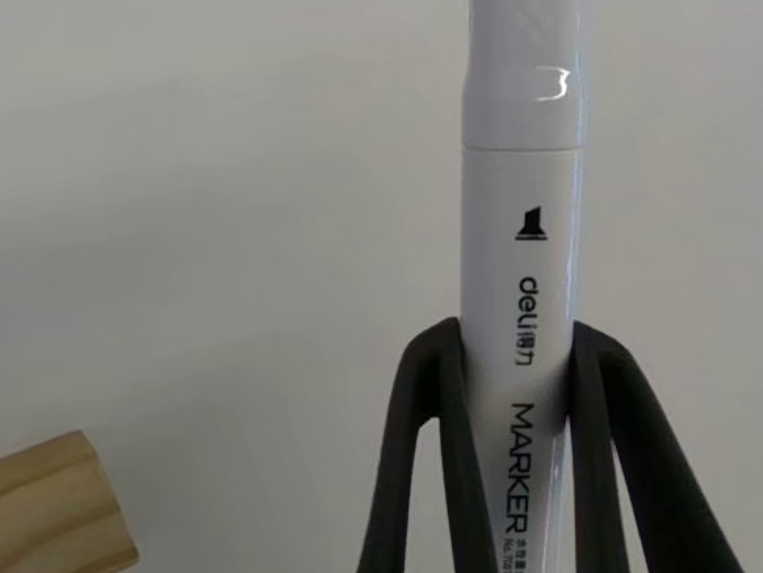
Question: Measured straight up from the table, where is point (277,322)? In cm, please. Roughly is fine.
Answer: It's 0 centimetres up.

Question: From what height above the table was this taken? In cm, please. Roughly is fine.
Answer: The camera is at 20 centimetres.

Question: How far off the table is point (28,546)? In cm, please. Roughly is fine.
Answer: It's 2 centimetres up.

